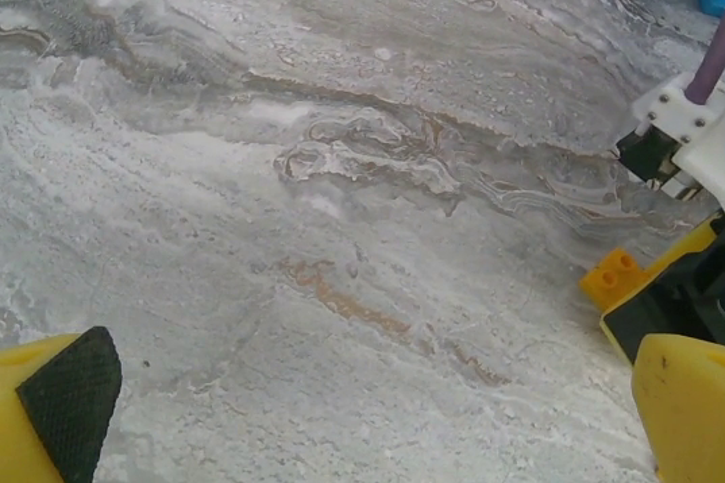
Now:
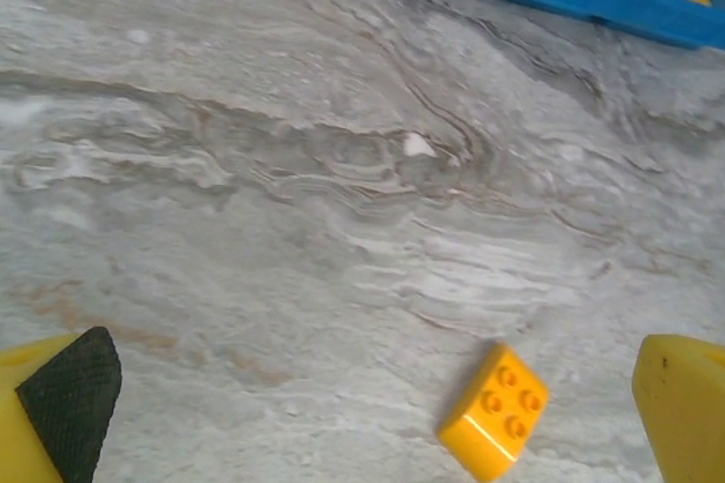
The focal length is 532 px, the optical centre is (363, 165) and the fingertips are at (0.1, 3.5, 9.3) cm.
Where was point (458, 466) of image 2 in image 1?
out of view
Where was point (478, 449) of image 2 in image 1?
out of view
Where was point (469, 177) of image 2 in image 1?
[698, 210]
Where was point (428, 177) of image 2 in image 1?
[653, 205]
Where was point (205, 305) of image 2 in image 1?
[434, 300]
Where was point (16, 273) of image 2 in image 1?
[285, 247]
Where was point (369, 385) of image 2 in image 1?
[585, 405]
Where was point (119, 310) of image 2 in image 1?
[362, 293]
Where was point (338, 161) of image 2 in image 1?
[559, 180]
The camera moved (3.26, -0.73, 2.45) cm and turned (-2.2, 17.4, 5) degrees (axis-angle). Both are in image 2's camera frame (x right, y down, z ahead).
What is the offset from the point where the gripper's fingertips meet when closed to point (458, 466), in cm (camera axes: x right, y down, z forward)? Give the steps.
Match in image 1: out of view, so can't triangulate
Estimated depth ≈ 25.4 cm
Right of the camera = (x - centre x) · depth / focal length = (458 - 363) · 25.4 / 532 = 4.5 cm
Down from the camera = (y - centre y) · depth / focal length = (466 - 165) · 25.4 / 532 = 14.4 cm
From the fingertips = (right, down, depth) - fingertips = (4.5, 14.4, 25.4) - (0.1, 3.5, 9.3) = (4.4, 10.9, 16.1) cm
Between the fingers? no
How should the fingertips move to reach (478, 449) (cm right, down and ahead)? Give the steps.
Match in image 1: out of view, so can't triangulate
Estimated depth ≈ 24.8 cm
Right of the camera ≈ 5.5 cm
Down from the camera ≈ 13.4 cm
From the fingertips = (right, down, depth) - fingertips = (5.5, 13.4, 24.8) - (0.1, 3.5, 9.3) = (5.4, 9.9, 15.5) cm
Between the fingers? no
